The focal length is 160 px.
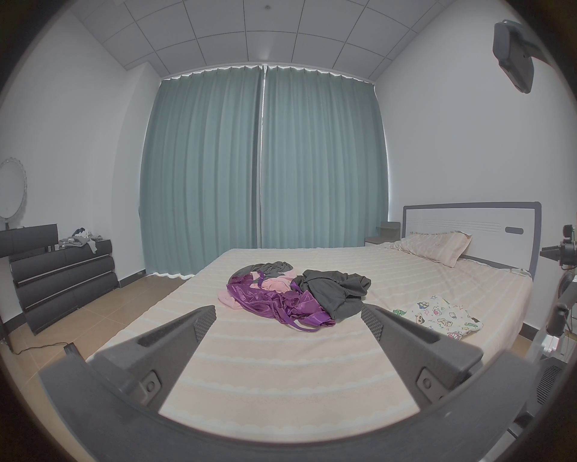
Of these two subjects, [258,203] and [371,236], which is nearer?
[258,203]

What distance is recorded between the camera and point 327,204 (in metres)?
1.806

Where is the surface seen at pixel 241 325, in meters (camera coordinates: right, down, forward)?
(-0.138, 0.279, 0.407)

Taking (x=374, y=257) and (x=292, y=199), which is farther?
(x=292, y=199)

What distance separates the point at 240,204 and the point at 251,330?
58.01 inches

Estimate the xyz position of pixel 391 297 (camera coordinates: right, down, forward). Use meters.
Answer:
(0.412, 0.261, 0.519)

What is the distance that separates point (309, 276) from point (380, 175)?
197.5 centimetres

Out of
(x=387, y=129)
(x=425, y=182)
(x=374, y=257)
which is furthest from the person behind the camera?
(x=387, y=129)

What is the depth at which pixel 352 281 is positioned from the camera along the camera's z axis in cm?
55.0

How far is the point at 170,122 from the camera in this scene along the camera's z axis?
4.789ft

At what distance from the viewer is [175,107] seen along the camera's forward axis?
143.9cm

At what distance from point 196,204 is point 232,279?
55.14 inches

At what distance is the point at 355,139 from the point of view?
176.5 cm

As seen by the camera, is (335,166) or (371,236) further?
(371,236)

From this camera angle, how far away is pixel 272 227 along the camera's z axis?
174.9 cm

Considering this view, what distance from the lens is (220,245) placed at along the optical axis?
5.519 ft

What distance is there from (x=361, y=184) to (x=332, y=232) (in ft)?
2.442

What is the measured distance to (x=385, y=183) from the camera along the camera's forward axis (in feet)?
6.138

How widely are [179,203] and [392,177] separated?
2.712m

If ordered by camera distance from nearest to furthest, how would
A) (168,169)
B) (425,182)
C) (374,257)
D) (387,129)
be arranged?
1. (374,257)
2. (425,182)
3. (168,169)
4. (387,129)

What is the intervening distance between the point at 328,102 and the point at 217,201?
1.931 meters

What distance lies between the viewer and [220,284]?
68.4 cm

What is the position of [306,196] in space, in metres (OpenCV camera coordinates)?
(0.220, -0.406, 1.771)
